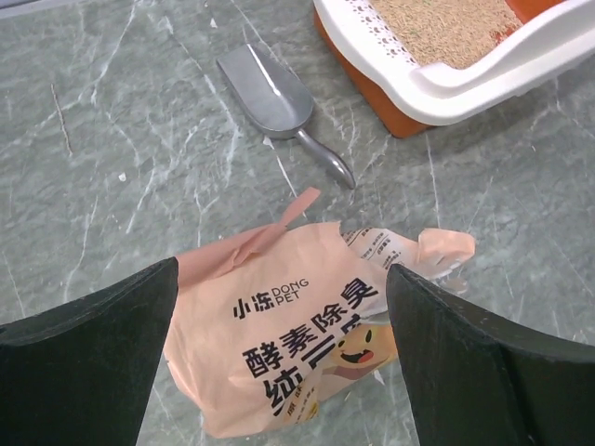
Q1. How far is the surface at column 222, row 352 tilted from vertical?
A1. about 68°

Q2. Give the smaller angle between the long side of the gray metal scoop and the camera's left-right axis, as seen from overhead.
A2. about 58°

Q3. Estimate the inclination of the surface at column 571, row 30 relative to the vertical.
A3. about 13°

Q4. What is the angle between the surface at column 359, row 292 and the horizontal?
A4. about 34°

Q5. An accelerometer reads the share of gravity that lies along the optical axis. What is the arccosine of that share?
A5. about 19°

